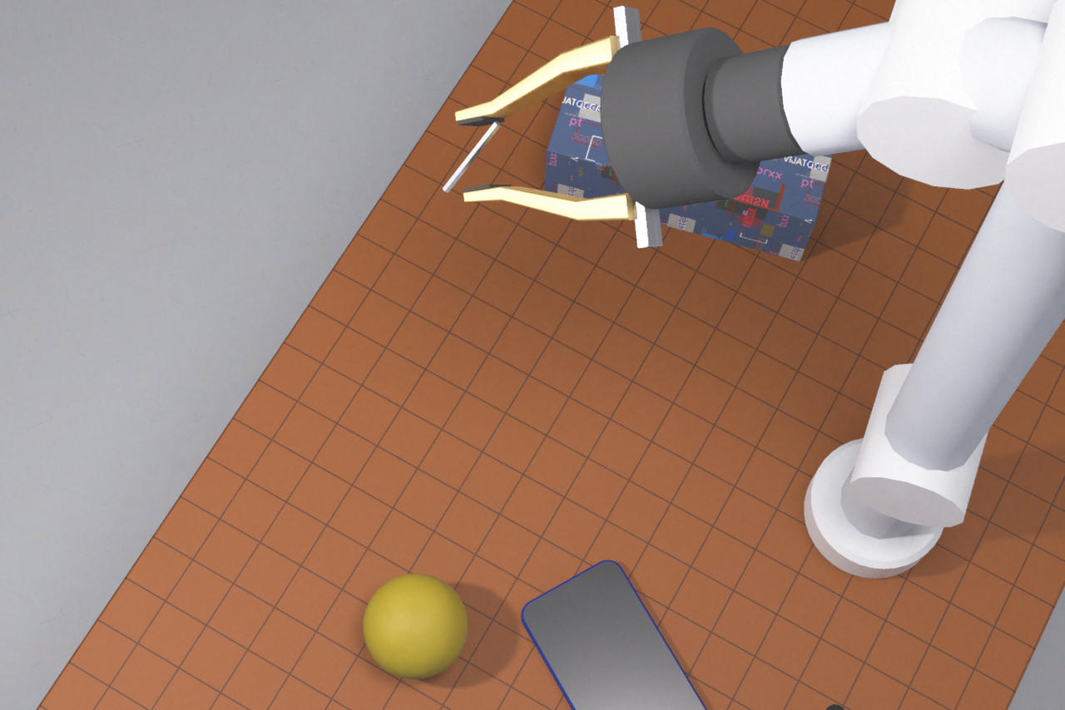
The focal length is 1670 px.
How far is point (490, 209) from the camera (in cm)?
120.9
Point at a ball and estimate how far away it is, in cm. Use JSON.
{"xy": [415, 626], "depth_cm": 103.3}
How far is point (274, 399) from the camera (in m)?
1.15
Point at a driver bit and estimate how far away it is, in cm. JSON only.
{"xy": [472, 156], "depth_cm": 85.3}
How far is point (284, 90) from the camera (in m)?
1.93
